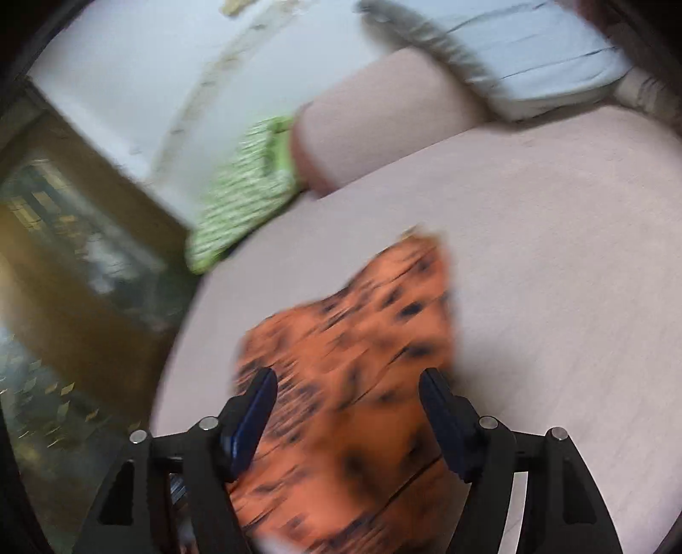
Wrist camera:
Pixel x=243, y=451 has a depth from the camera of 7.2 cm.
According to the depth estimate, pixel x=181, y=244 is 106.0 cm from the camera.
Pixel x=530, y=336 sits 21.3 cm from the camera.
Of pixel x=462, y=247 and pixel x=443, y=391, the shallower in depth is pixel x=443, y=391.
